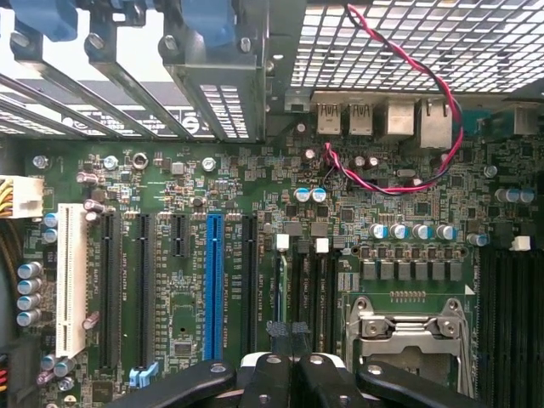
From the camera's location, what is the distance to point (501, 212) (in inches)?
8.06

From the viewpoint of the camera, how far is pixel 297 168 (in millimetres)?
203

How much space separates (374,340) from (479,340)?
68mm

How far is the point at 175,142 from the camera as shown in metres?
0.201

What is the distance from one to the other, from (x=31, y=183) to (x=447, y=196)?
0.805 ft

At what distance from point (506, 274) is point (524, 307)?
2.3 centimetres

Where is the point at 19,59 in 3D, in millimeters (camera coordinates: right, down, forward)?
(-71, -42, 93)

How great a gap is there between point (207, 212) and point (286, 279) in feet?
0.201

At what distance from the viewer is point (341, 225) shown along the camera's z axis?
20.3 cm

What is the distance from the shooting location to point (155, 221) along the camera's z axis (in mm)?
199

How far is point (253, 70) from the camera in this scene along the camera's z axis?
9.4 cm

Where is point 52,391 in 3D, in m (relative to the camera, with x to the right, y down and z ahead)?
(-0.132, 0.110, 0.199)

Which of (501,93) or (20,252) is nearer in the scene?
(501,93)

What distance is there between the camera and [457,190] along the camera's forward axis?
204 mm

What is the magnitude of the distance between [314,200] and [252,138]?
0.165ft

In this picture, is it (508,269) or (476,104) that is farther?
(508,269)

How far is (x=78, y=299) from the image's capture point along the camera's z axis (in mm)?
193

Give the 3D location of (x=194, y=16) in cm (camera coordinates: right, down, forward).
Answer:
(-1.9, -4.7, 8.1)

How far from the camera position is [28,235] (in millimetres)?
199

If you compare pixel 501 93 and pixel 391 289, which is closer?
pixel 501 93

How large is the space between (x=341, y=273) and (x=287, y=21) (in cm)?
14.4
